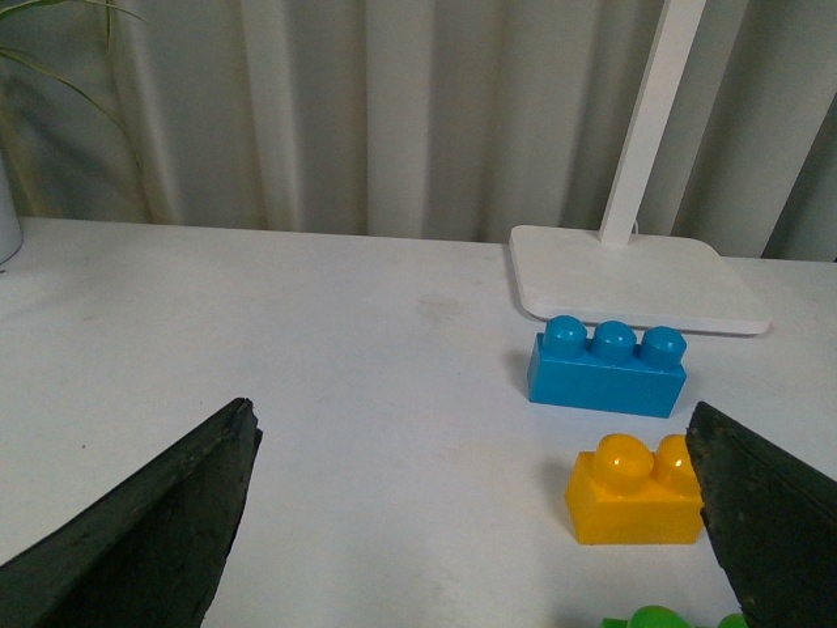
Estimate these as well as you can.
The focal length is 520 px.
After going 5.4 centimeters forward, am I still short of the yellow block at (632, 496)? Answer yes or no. yes
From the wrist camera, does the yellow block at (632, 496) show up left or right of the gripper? right
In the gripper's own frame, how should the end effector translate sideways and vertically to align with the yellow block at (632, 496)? 9.6 centimeters to the right, then 13.7 centimeters down
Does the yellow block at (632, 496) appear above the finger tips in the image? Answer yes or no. no
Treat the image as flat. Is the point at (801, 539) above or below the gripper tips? below
